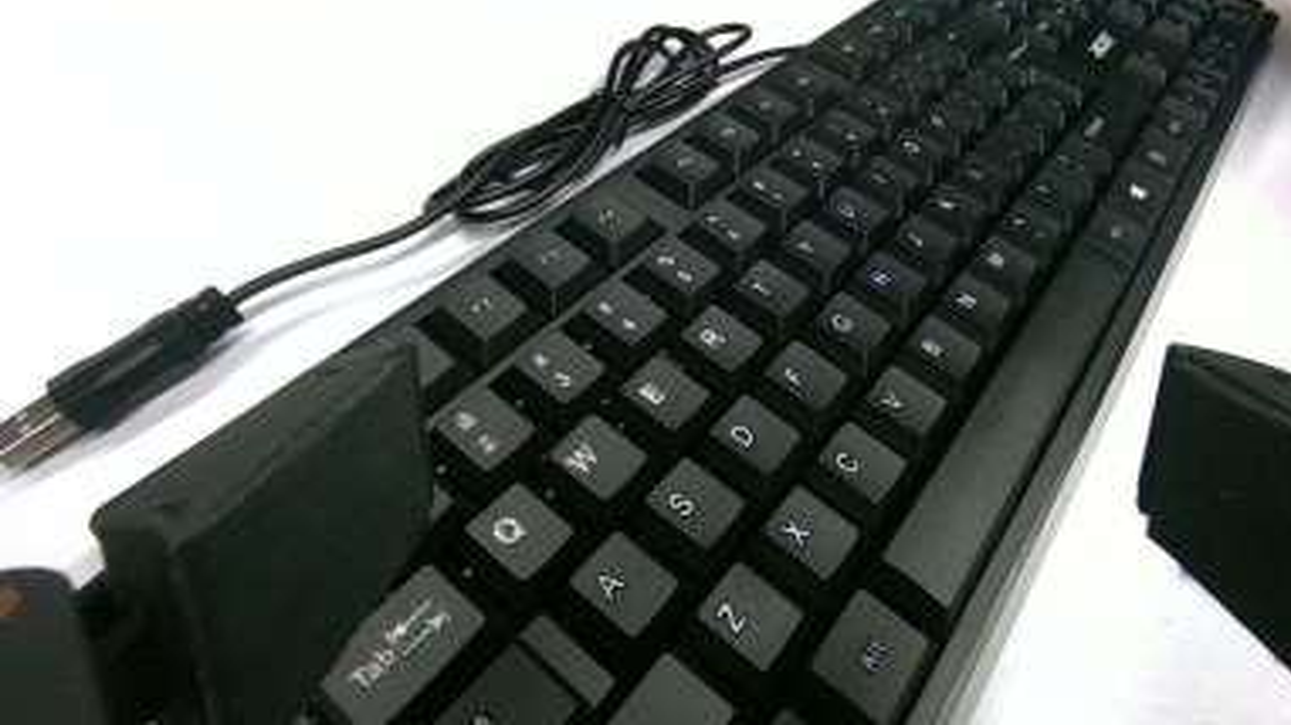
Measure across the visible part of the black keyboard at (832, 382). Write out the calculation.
Real span ~ 13.0 cm
Edge pixels: (518, 233), (1054, 487)
Span in pixels = sqrt((1054 - 518)**2 + (487 - 233)**2) = 593 px
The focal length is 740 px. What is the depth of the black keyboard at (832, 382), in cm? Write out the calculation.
Distance from the camera = focal length * real span / span in pixels = 740 * 13.0 / 593 = 16.2 cm
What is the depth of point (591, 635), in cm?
11.9
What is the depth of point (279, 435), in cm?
6.5
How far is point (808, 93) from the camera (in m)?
0.221
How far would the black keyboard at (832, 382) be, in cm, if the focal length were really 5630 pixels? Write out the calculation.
Distance from the camera = focal length * real span / span in pixels = 5630 * 13.0 / 593 = 123.4 cm
